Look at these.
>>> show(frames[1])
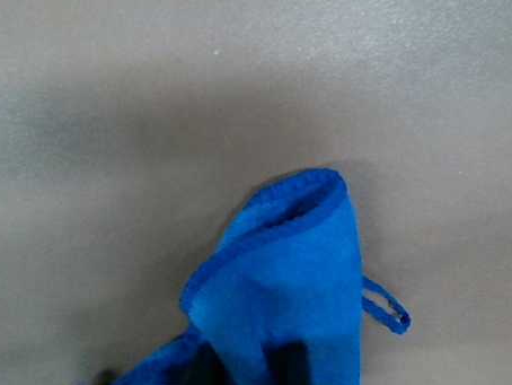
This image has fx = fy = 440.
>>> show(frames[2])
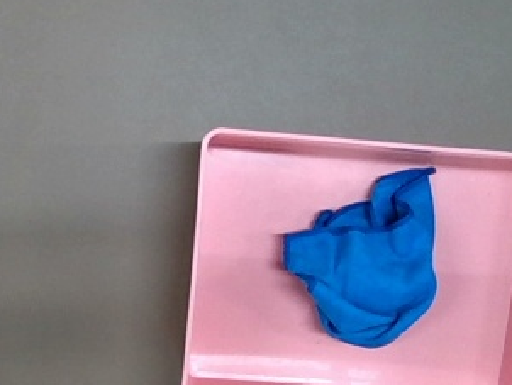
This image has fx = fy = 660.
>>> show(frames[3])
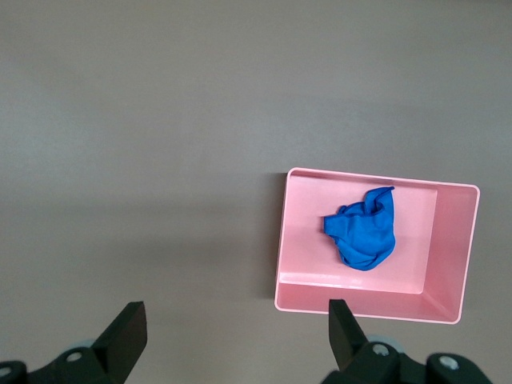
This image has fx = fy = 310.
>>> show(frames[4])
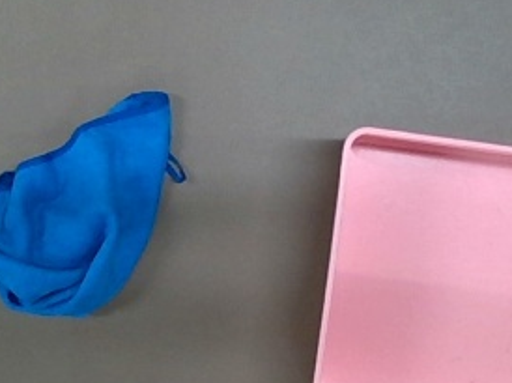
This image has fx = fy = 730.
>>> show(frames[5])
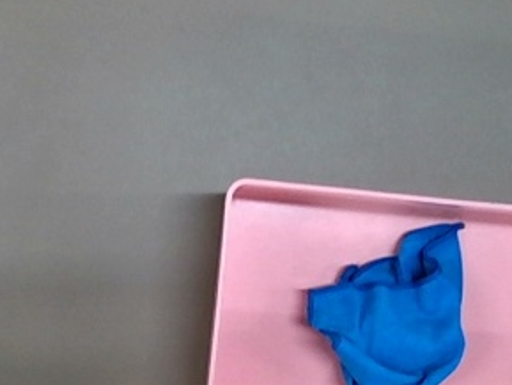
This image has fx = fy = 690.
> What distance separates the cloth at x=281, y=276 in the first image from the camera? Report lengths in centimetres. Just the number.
13.1
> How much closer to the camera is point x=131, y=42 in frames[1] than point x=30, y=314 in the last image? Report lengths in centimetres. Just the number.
44.0
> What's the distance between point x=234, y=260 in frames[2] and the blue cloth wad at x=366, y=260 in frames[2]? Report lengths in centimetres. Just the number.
11.7
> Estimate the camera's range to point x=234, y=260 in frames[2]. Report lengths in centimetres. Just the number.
60.9
